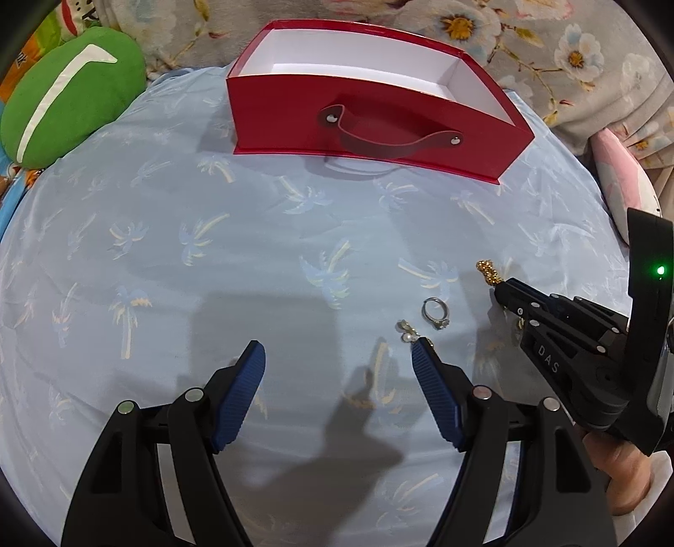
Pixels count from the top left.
How far apart, point to point, are the point at 250,249 and the point at 130,317? I need it in inches. Format: JSON -> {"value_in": 4.2}
Distance of the point at 164,227 from the lens? I need it in inches. Format: JSON -> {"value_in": 7.2}
Measure the straight-line distance from the point at 322,411 to the point at 458,430. I need it in inches. Format: JSON -> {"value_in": 3.6}
